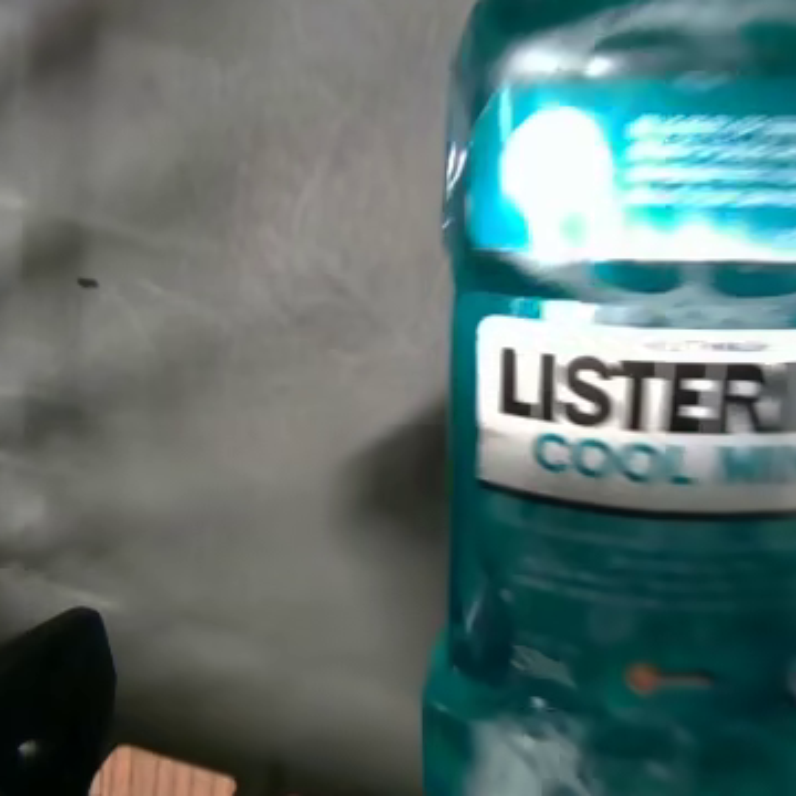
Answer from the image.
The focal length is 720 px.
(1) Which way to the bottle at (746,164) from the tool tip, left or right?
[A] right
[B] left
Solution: A
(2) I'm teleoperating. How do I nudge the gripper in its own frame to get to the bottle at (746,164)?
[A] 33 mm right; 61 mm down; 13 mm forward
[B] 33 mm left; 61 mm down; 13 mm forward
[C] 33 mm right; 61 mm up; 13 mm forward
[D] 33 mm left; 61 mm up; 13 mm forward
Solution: C
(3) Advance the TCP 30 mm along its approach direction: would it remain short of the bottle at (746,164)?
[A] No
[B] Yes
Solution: A
